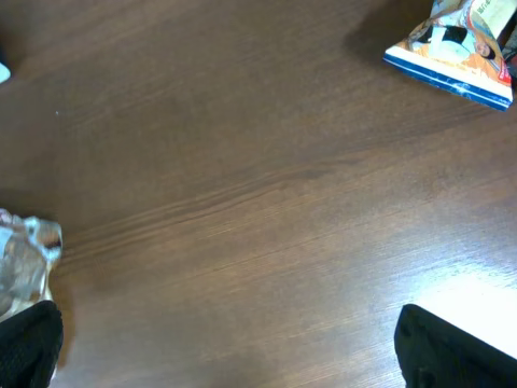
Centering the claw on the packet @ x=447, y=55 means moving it 22.8 cm right and 5.2 cm up.
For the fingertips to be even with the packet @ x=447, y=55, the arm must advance 31.9 cm.
